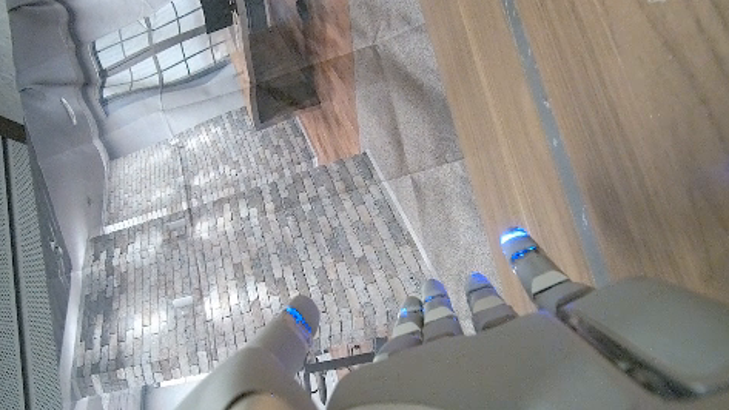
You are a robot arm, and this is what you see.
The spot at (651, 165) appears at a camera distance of 15.6 cm.
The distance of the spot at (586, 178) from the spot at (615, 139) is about 3.6 cm.
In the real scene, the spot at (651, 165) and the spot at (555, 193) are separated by 9.5 cm, point to point.
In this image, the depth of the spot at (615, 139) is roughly 17.7 cm.
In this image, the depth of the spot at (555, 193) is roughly 25.0 cm.
